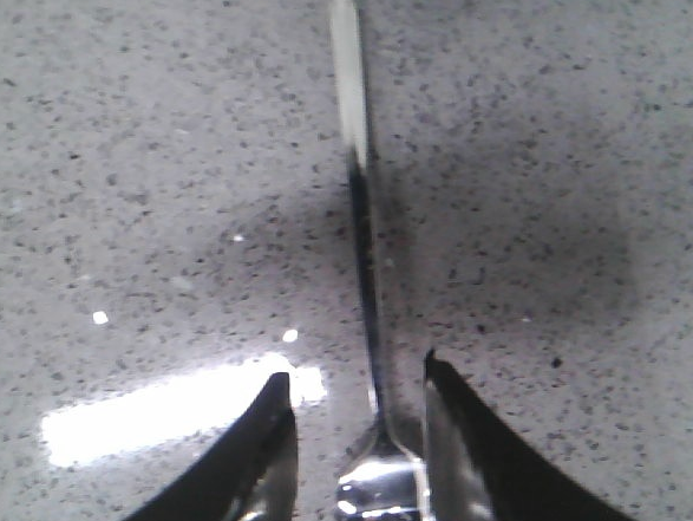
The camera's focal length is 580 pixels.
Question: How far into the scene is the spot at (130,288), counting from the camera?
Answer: It's 190 millimeters away.

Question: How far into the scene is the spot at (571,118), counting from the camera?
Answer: It's 187 millimeters away.

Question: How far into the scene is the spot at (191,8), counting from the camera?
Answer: It's 184 millimeters away.

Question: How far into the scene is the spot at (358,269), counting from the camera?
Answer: It's 190 millimeters away.

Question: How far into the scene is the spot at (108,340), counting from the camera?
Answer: It's 192 millimeters away.

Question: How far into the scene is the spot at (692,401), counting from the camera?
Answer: It's 195 millimeters away.

